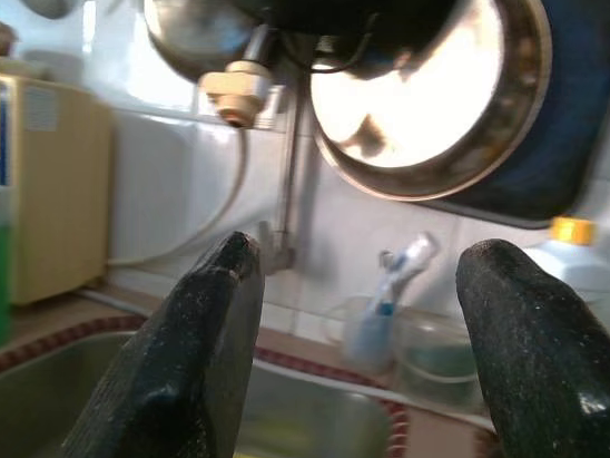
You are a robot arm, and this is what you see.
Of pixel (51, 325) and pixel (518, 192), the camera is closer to pixel (518, 192).
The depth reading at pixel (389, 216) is 565 mm.
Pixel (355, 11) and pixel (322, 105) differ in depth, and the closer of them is pixel (355, 11).
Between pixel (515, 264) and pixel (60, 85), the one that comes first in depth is pixel (515, 264).
